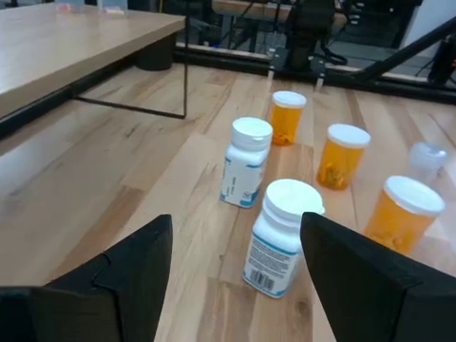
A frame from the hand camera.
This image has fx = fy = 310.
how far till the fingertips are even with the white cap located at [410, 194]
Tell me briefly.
Roughly 13.2 cm.
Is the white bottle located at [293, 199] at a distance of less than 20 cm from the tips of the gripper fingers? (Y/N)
Y
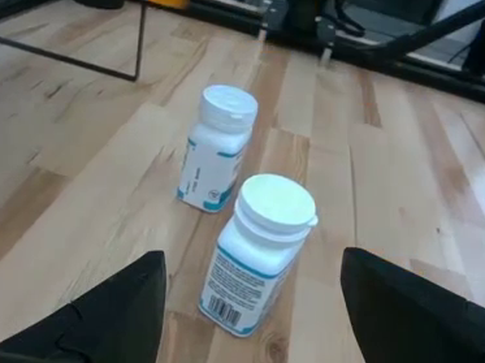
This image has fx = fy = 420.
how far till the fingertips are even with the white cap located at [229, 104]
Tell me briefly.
Roughly 18.8 cm.
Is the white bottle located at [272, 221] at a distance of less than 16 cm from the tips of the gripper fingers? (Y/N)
Y
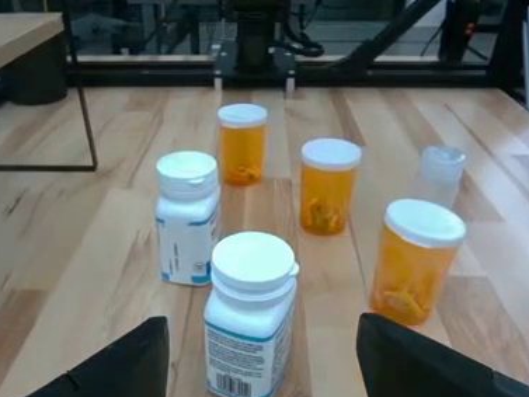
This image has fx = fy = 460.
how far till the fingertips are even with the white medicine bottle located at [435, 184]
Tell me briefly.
Roughly 25.4 cm.
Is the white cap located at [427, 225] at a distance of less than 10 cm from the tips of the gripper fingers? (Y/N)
N
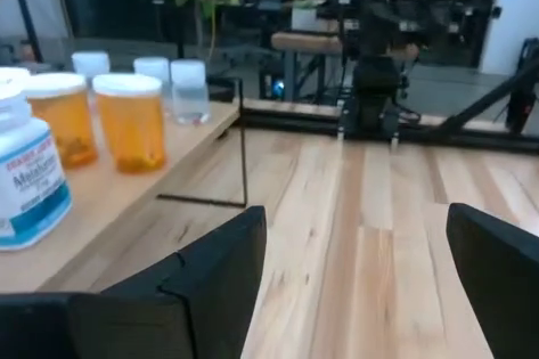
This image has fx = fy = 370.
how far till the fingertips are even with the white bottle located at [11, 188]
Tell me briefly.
Roughly 7.5 cm.
